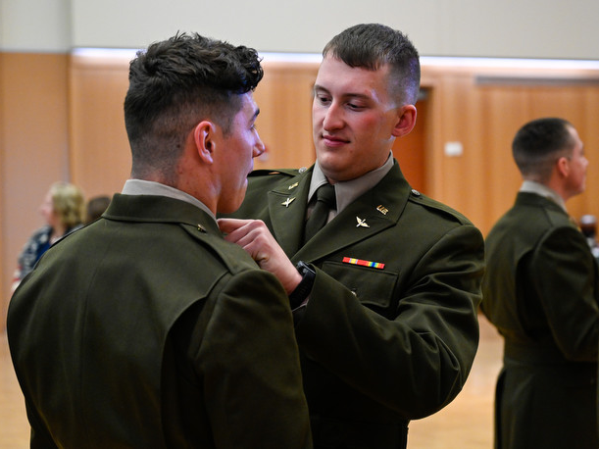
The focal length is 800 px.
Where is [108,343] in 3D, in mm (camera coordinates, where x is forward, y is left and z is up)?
(1377, 328, -204)

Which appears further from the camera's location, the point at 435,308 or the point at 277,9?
the point at 277,9

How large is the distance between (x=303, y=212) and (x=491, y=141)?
865 cm

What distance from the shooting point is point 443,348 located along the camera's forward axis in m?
1.83

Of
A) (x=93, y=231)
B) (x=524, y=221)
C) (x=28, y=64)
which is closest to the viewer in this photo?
(x=93, y=231)

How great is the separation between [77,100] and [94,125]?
35cm

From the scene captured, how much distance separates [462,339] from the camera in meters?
1.91

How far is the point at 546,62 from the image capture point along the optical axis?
10.2m

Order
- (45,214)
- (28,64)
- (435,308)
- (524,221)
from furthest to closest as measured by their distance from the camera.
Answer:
(28,64) > (45,214) > (524,221) > (435,308)

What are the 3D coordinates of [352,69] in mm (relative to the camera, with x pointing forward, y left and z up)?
(2069, -138, 405)

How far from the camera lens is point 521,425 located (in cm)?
356

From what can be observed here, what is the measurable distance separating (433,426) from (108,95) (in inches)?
232

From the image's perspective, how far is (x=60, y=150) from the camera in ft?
31.2

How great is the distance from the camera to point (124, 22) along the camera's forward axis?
9276 millimetres

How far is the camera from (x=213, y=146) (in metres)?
1.51

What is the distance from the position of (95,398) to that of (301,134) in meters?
8.68

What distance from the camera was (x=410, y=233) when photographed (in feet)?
6.62

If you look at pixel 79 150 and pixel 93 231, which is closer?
pixel 93 231

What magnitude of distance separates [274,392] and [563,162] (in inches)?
112

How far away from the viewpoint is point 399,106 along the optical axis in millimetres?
2149

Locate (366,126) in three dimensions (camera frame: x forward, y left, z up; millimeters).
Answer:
(2074, -174, 255)

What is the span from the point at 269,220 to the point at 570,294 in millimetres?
1738

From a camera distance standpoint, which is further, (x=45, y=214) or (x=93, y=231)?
(x=45, y=214)
